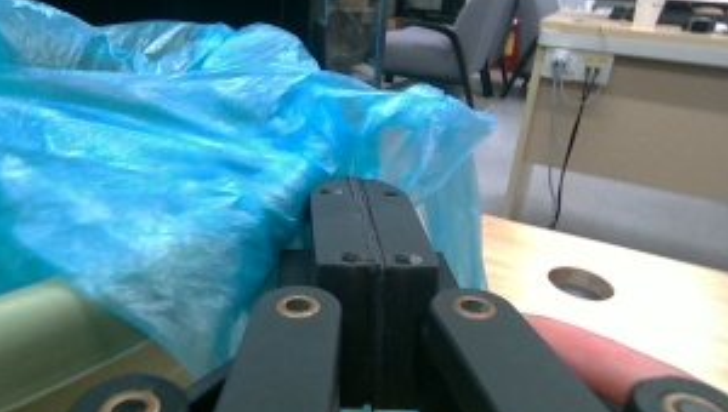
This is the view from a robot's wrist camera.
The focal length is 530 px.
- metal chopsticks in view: no
- farther item, the surface at (527, 112) vs the surface at (515, 23): the surface at (515, 23)
- desk (x, y): (675, 105)
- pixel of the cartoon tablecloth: not in the image
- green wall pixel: green wall not visible
